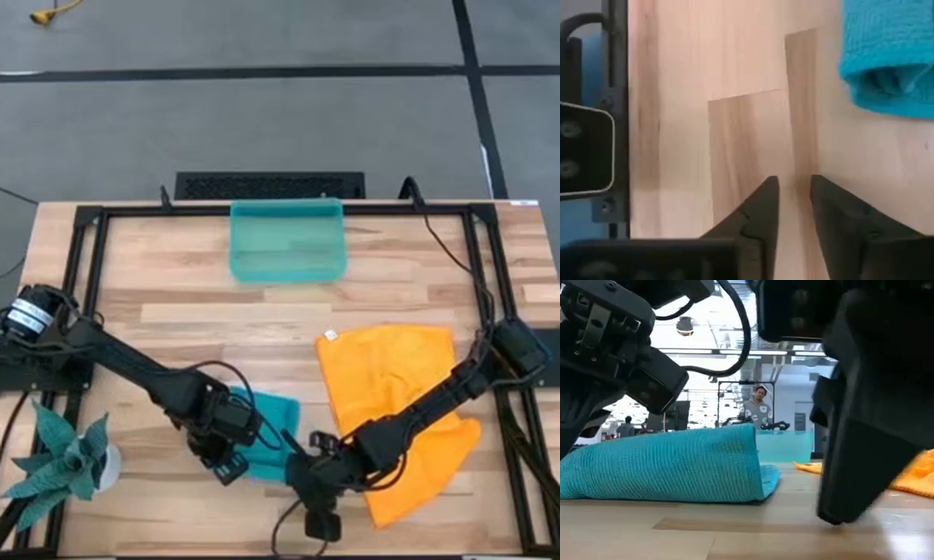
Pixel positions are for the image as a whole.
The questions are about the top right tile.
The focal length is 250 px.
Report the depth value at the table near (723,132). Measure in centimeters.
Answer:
about 13.8 centimeters
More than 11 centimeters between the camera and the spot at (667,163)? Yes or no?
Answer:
yes
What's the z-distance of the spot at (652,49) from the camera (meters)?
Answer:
about 0.157 meters
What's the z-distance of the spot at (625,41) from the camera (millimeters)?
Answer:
about 164 millimeters
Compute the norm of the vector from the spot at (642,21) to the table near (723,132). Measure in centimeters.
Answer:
about 9.0 centimeters
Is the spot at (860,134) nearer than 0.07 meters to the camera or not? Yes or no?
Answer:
no
